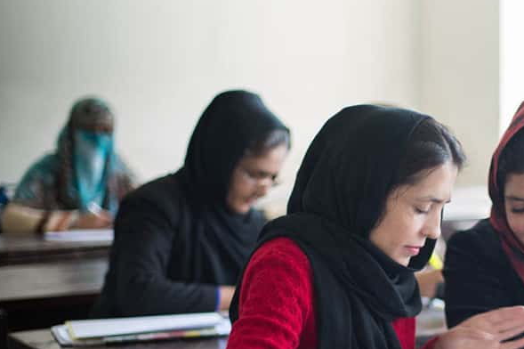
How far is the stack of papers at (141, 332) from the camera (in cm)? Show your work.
Opposite edges: (52, 334), (231, 324)
Real span ≈ 37.8 cm
Span in pixels = sqrt((231 - 52)^2 + (334 - 324)^2) = 179 px
Focal length ≈ 1060 px
Distance from the camera = focal length * real span / span in pixels = 1060 * 37.8 / 179 = 223.8 cm
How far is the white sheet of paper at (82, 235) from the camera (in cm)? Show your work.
Opposite edges: (43, 236), (113, 235)
Real span ≈ 28.9 cm
Span in pixels = sqrt((113 - 43)^2 + (236 - 235)^2) = 70 px
Distance from the camera = focal length * real span / span in pixels = 1060 * 28.9 / 70 = 437.6 cm
